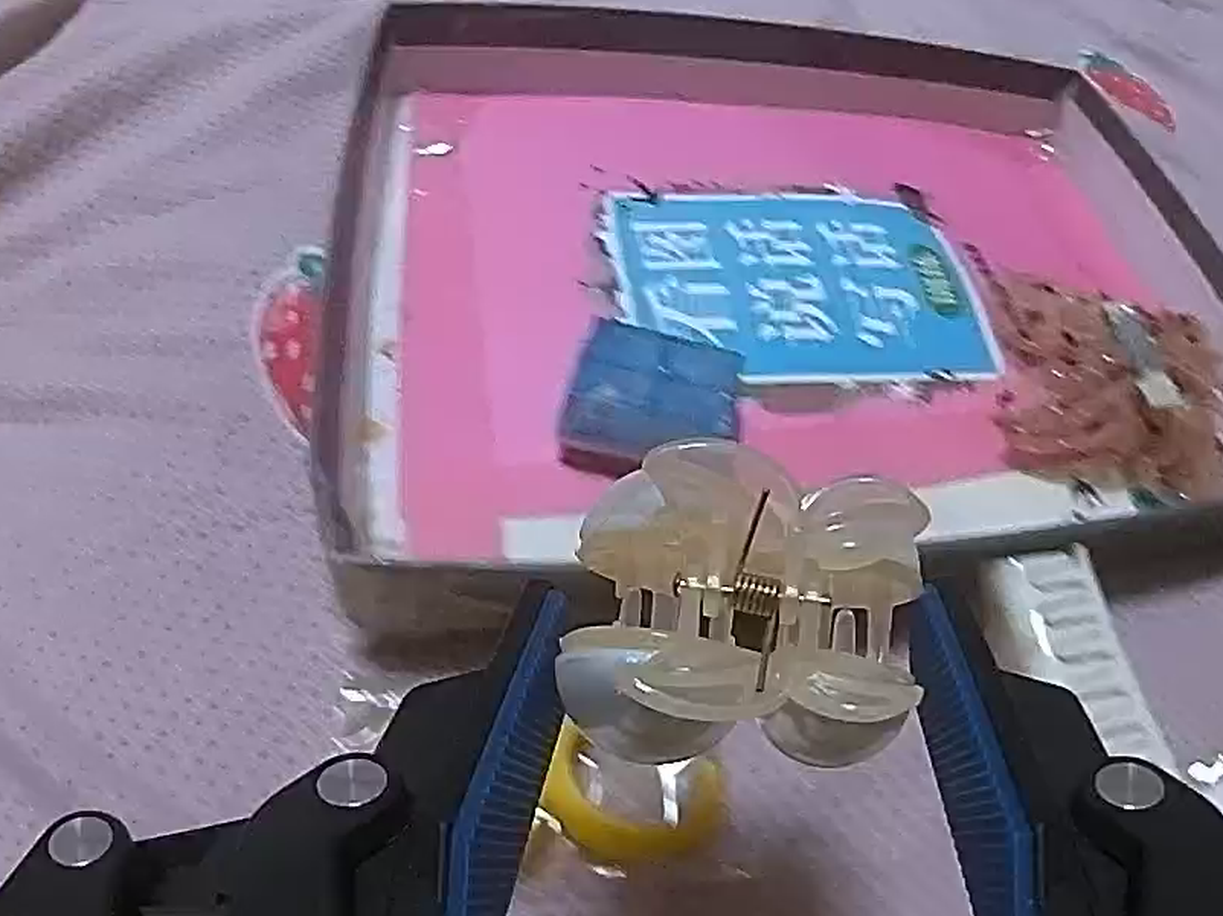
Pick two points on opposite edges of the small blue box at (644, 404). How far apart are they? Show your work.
Real size ~ 4.4 cm
Edge pixels: (565, 387), (739, 426)
Apparent size = sqrt((739 - 565)**2 + (426 - 387)**2) = 178 px
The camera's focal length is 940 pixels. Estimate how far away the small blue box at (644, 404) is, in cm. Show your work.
Distance from the camera = focal length * real size / apparent size = 940 * 4.4 / 178 = 23.2 cm
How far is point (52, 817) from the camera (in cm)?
14.5
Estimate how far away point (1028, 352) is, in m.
0.298
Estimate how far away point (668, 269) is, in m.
0.295
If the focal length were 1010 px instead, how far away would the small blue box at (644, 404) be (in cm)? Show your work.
Distance from the camera = focal length * real size / apparent size = 1010 * 4.4 / 178 = 25.0 cm
